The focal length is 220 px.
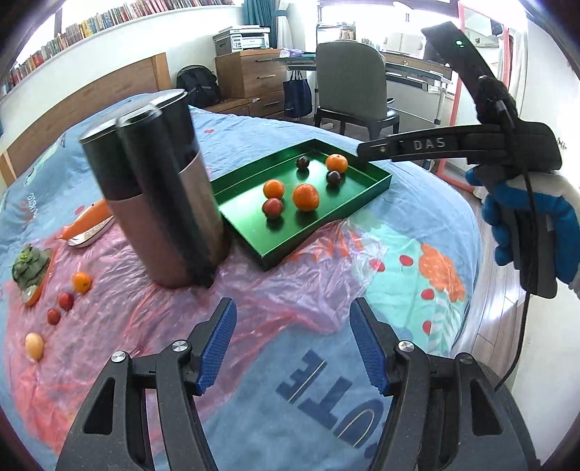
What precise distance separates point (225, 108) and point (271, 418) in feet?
5.93

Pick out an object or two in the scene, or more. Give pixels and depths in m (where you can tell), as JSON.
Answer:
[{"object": "red fruit", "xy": [273, 207], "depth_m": 0.342}, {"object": "yellow fruit", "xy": [34, 345]}, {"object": "green vegetable", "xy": [29, 261]}, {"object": "green tray", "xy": [377, 181]}, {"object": "dish", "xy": [90, 235]}]

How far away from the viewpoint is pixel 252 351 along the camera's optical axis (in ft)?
0.71

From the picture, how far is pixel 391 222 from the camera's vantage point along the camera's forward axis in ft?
1.12

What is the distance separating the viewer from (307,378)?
7.90 inches

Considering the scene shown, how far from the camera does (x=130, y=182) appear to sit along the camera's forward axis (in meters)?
0.16

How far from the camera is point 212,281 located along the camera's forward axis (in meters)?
0.28

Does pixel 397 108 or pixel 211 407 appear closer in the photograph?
pixel 211 407

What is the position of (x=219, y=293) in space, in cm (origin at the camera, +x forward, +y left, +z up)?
(25.9, 8.7, -6.0)

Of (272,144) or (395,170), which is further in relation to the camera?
(272,144)

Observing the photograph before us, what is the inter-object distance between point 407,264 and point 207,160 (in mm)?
510

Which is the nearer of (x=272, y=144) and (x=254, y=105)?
(x=272, y=144)

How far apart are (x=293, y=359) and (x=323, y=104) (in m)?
1.32

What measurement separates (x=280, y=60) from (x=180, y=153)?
62.79 inches

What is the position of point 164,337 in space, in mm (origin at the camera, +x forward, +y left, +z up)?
(221, 153, -113)

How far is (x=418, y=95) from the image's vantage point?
3.735 ft

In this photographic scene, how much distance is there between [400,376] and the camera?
6.3 centimetres

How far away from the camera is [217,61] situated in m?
1.36
